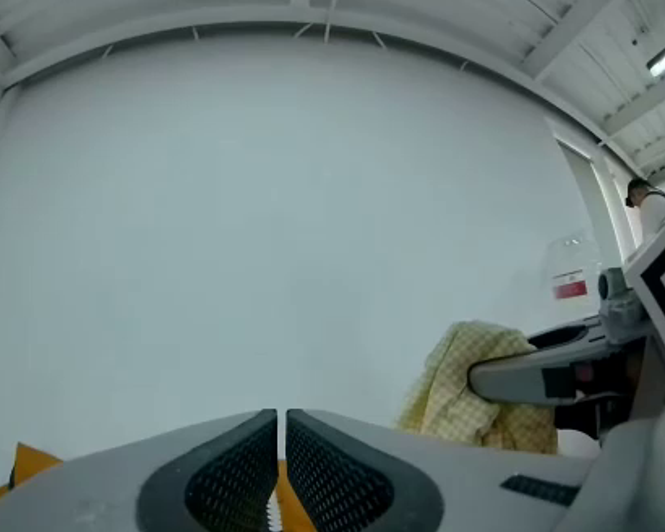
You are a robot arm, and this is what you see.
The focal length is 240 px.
1. Given 2 metres, is the spot at (343, 140) nearer the camera than that?
Yes.
2. Give me the range from the camera to the cloth @ (461, 391). Use meters.
About 0.203 metres.
3. Find the distance between the cloth @ (461, 391) and the spot at (172, 175). Use meters.
About 0.956 metres.
4. In this picture, how far from the camera is the spot at (334, 179), in meters?
About 0.902 metres.
5. At what distance from the camera does the spot at (247, 188) appear, in meters?
About 0.791 metres.
